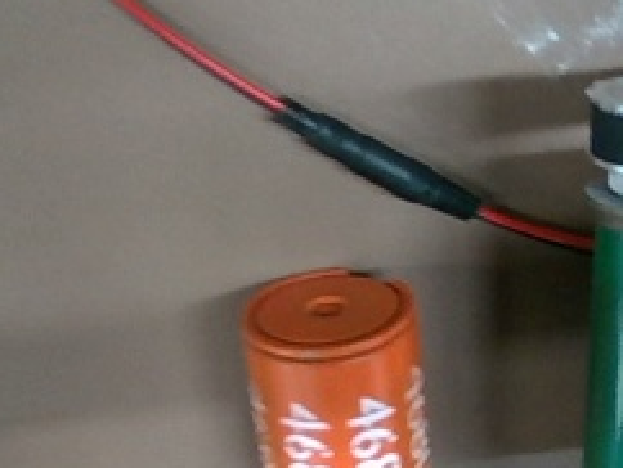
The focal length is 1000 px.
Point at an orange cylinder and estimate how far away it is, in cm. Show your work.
Position in the image: (330, 335)
Edges: (258, 446), (427, 427)
Size in pixels = sqrt((427 - 258)^2 + (446 - 427)^2) = 170 px
Real size ≈ 4.4 cm
Depth = focal length * real size / size in pixels = 1000 * 4.4 / 170 = 25.9 cm
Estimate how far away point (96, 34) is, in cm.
25.2
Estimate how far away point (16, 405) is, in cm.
28.8
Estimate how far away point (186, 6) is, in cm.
25.0
